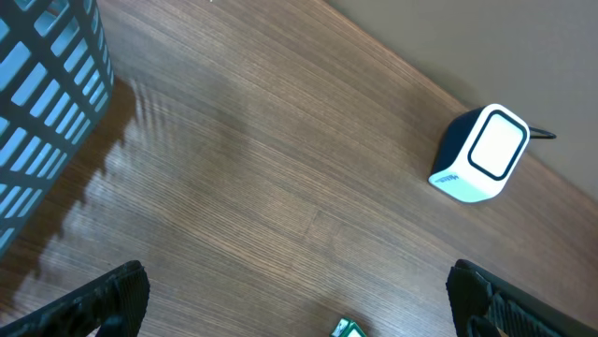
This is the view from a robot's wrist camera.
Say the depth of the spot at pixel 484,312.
7.8 cm.
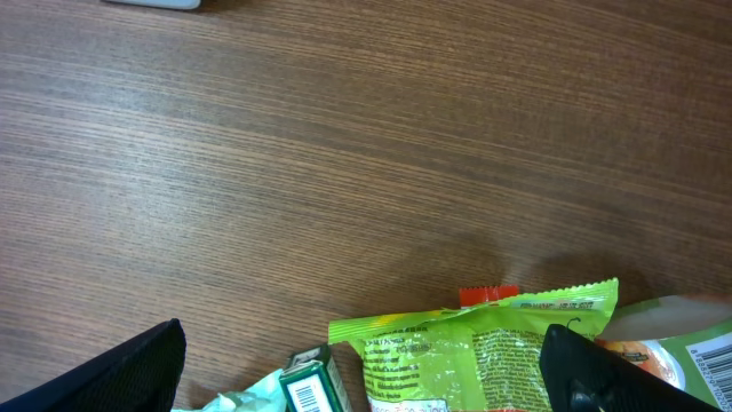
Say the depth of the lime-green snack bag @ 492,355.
17.9 cm.
